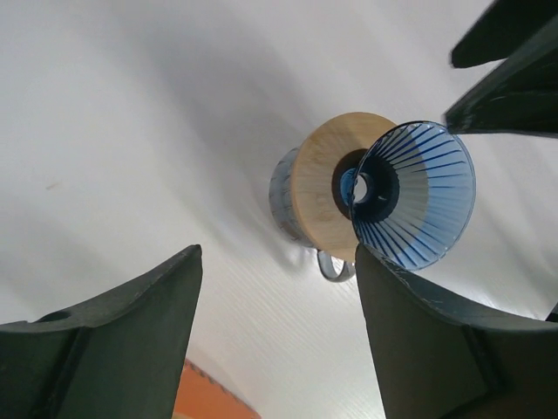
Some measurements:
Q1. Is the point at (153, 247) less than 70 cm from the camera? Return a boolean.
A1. true

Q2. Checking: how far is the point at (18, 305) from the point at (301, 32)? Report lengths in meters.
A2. 0.38 m

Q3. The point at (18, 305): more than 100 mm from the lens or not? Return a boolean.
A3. true

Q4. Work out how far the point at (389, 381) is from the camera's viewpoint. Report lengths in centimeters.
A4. 11 cm

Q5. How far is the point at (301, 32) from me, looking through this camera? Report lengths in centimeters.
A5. 37 cm

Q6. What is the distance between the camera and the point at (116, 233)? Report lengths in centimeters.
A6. 31 cm

